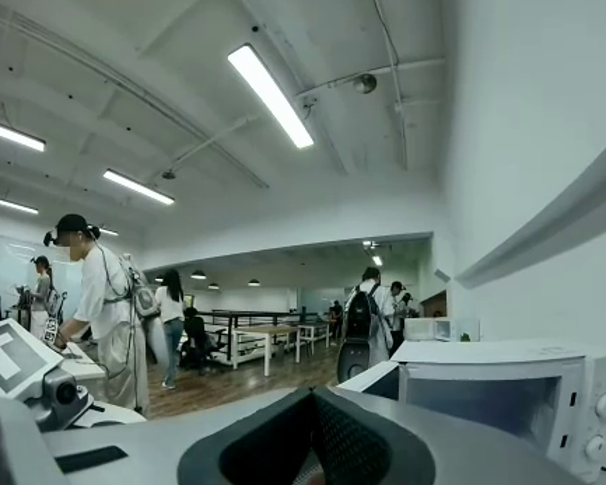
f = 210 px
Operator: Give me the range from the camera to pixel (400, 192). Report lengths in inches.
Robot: 110.9 in
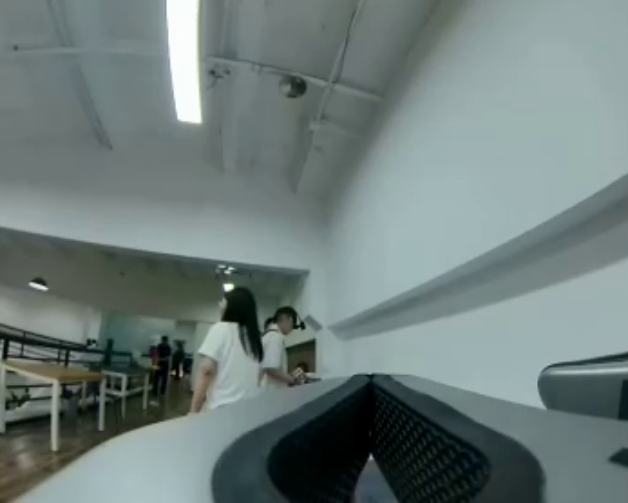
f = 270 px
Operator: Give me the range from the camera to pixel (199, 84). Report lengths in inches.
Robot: 66.3 in
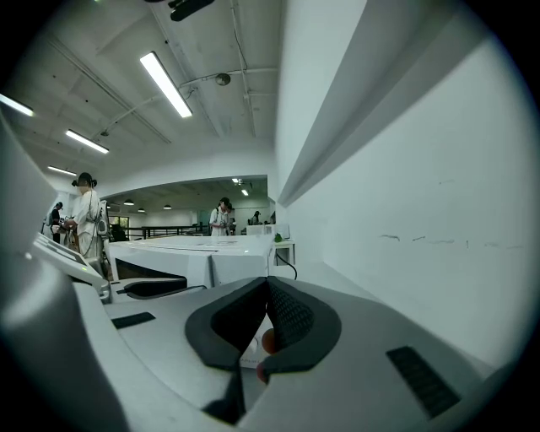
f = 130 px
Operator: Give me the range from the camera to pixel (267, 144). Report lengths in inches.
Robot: 107.8 in
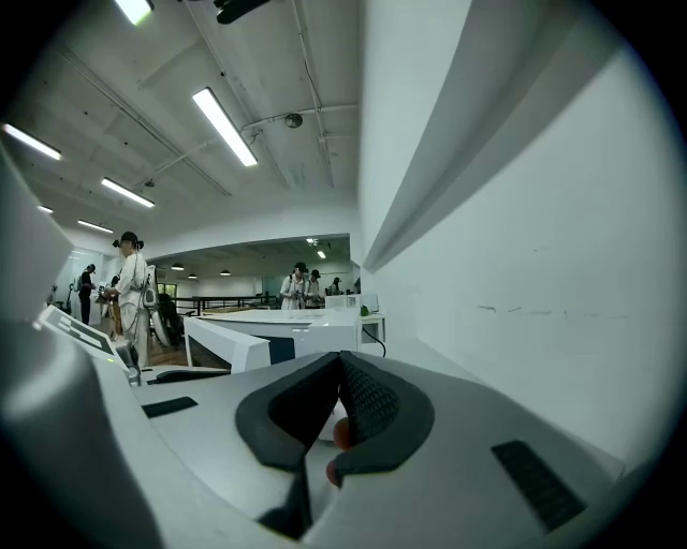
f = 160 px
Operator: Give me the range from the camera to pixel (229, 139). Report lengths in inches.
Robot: 52.4 in
